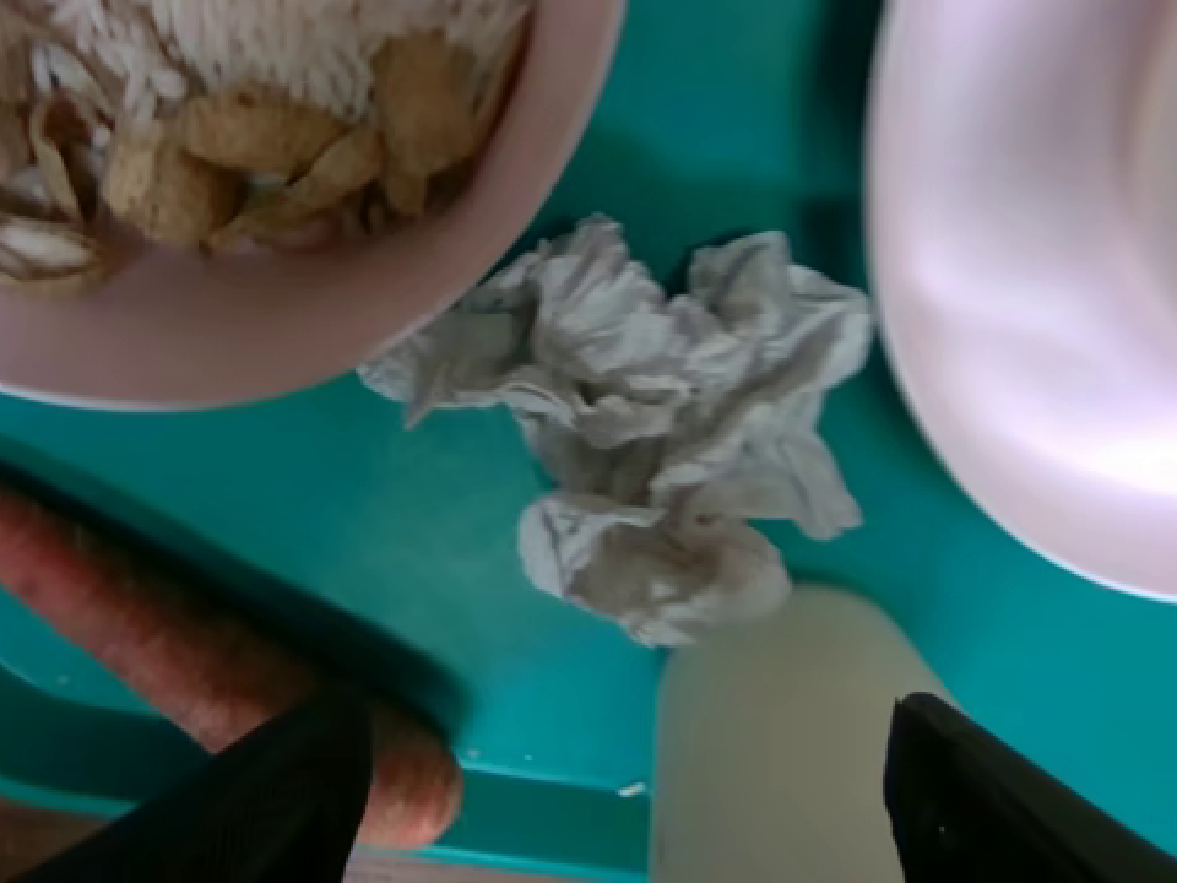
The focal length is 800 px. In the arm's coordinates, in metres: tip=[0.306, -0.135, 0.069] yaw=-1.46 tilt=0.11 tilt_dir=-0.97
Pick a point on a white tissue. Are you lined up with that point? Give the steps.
White tissue: pixel (660, 388)
Where the gripper would land: (605, 553)
Error right in the image: about 0.010 m
Error up in the image: about 0.026 m
Image right, in the arm's axes = (cos(yaw), sin(yaw)) = (cos(-1.46), sin(-1.46)) = (0.111, -0.994)
Image up, in the arm's axes = (-sin(yaw), cos(yaw)) = (0.994, 0.111)
Move = error right * image right + error up * image up = 0.010 * (0.111, -0.994) + 0.026 * (0.994, 0.111) = (0.027, -0.007) m
Goal = tip + move = (0.306, -0.135) + (0.027, -0.007) = (0.333, -0.142) m
Distance to move = sqrt(0.027^2 + (-0.007)^2) = 0.028 m
Lined up (within 0.02 m)? 0.028 >= 0.02, so no
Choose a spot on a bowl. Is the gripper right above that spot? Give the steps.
Bowl: pixel (202, 332)
Where the gripper would land: (605, 553)
Error right in the image: about -0.055 m
Error up in the image: about 0.038 m
Image right, in the arm's axes = (cos(yaw), sin(yaw)) = (cos(-1.46), sin(-1.46)) = (0.111, -0.994)
Image up, in the arm's axes = (-sin(yaw), cos(yaw)) = (0.994, 0.111)
Move = error right * image right + error up * image up = -0.055 * (0.111, -0.994) + 0.038 * (0.994, 0.111) = (0.032, 0.059) m
Goal = tip + move = (0.306, -0.135) + (0.032, 0.059) = (0.338, -0.076) m
Distance to move = sqrt(0.032^2 + 0.059^2) = 0.067 m
Lined up (within 0.02 m)? 0.067 >= 0.02, so no
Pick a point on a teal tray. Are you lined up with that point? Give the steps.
Teal tray: pixel (1138, 690)
Where the gripper would land: (605, 553)
Error right in the image: about 0.137 m
Error up in the image: about -0.066 m
Image right, in the arm's axes = (cos(yaw), sin(yaw)) = (cos(-1.46), sin(-1.46)) = (0.111, -0.994)
Image up, in the arm's axes = (-sin(yaw), cos(yaw)) = (0.994, 0.111)
Move = error right * image right + error up * image up = 0.137 * (0.111, -0.994) + (-0.066) * (0.994, 0.111) = (-0.050, -0.144) m
Goal = tip + move = (0.306, -0.135) + (-0.050, -0.144) = (0.256, -0.279) m
Distance to move = sqrt((-0.050)^2 + (-0.144)^2) = 0.152 m
Lined up (within 0.02 m)? 0.152 >= 0.02, so no
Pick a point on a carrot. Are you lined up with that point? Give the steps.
Carrot: pixel (192, 658)
Where the gripper would land: (605, 553)
Error right in the image: about -0.079 m
Error up in the image: about -0.031 m
Image right, in the arm's axes = (cos(yaw), sin(yaw)) = (cos(-1.46), sin(-1.46)) = (0.111, -0.994)
Image up, in the arm's axes = (-sin(yaw), cos(yaw)) = (0.994, 0.111)
Move = error right * image right + error up * image up = -0.079 * (0.111, -0.994) + (-0.031) * (0.994, 0.111) = (-0.040, 0.075) m
Goal = tip + move = (0.306, -0.135) + (-0.040, 0.075) = (0.266, -0.060) m
Distance to move = sqrt((-0.040)^2 + 0.075^2) = 0.085 m
Lined up (within 0.02 m)? 0.085 >= 0.02, so no
